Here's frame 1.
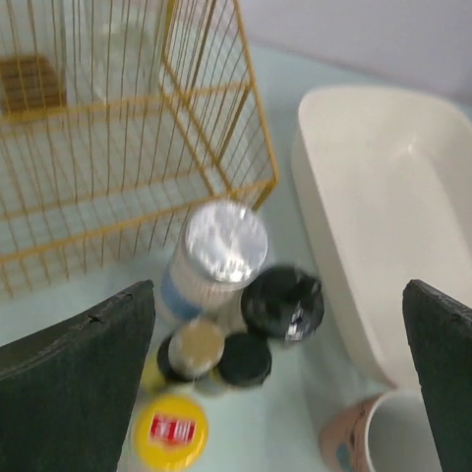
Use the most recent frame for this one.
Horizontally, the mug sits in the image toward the right.
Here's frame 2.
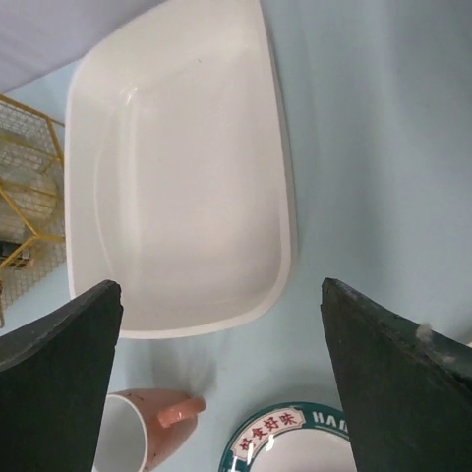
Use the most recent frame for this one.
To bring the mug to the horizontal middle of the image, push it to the right.
